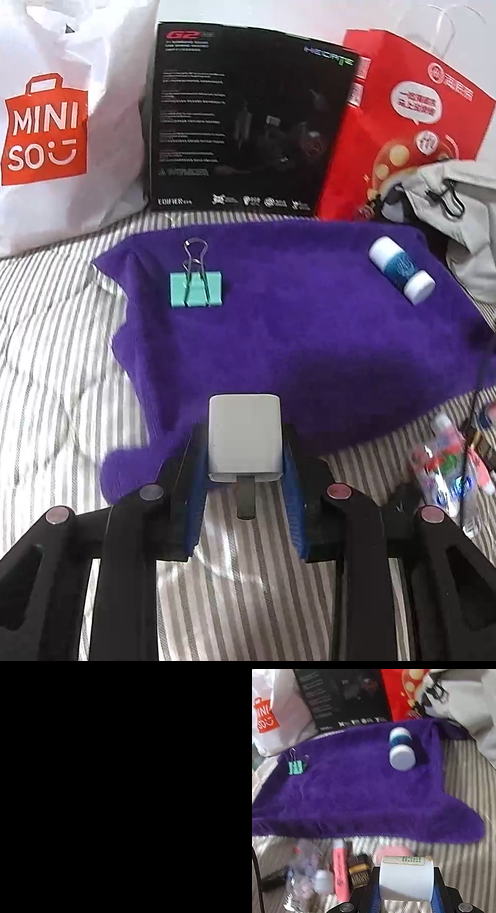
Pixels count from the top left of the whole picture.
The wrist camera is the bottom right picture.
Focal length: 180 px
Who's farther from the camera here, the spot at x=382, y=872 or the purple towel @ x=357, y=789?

purple towel @ x=357, y=789

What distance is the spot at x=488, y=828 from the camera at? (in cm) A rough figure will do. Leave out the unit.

17

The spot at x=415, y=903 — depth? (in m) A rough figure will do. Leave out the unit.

0.15

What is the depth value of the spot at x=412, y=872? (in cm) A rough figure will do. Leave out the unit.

9

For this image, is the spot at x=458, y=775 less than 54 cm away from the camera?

Yes

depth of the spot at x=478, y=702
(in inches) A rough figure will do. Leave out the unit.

8

